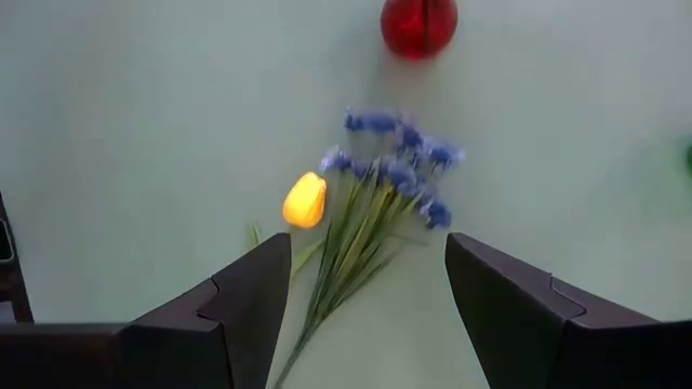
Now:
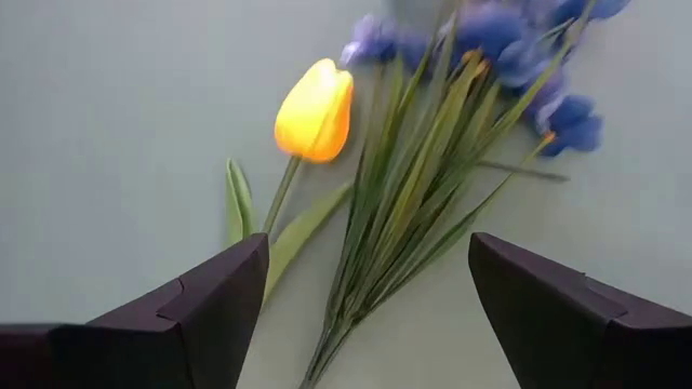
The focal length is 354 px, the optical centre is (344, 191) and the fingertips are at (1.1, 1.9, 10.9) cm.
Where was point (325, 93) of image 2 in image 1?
[313, 195]
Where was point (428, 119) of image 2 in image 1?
[366, 206]
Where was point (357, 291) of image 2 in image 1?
[325, 300]
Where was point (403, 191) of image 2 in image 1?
[353, 244]
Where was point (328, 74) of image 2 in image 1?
[313, 180]
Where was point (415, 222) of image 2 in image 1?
[358, 261]
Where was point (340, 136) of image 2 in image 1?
[318, 214]
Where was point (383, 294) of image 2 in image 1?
[339, 302]
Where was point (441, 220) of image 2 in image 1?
[371, 262]
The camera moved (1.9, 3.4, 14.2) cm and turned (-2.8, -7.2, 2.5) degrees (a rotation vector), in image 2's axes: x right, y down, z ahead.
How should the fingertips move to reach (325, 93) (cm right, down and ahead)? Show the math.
In image 1: (313, 195)
Lens distortion: small
With the camera's turn undone = (313, 195) rotated by (2.8, 7.2, -2.5) degrees = (357, 178)
Disparity in y = 178 - 93 = 85 px
Pixels from centre = 178 - 191 = -13 px
Depth = (focal length * move down - pixels from centre * move ahead) / disparity = (354 * 3.4 - (-13) * 14.2) / 85 = (1203.6 - (-184.6)) / 85 = 1388.2 / 85 = 16.3 cm
Right of the camera = (x - centre x) * depth / focal length = (325 - 344) * 16.3 / 354 = -0.9 cm
Down from the camera = (y - centre y) * depth / focal length = (93 - 191) * 16.3 / 354 = -4.5 cm
From the fingertips = (right, down, depth) - fingertips = (-0.9, -4.5, 16.3) - (1.1, 1.9, 10.9) = (-2.0, -6.4, 5.4) cm
Is that point where the fingertips would close? no
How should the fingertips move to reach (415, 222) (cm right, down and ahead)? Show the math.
In image 1: (358, 261)
Lens distortion: small, but the parallax is too slight for a reliable depth
Estimated depth ~ 15.8 cm
Right of the camera = (x - centre x) * depth / focal length = (415 - 344) * 15.8 / 354 = 3.2 cm
Down from the camera = (y - centre y) * depth / focal length = (222 - 191) * 15.8 / 354 = 1.4 cm
From the fingertips = (right, down, depth) - fingertips = (3.2, 1.4, 15.8) - (1.1, 1.9, 10.9) = (2.1, -0.5, 4.9) cm
Is that point where the fingertips would close? no
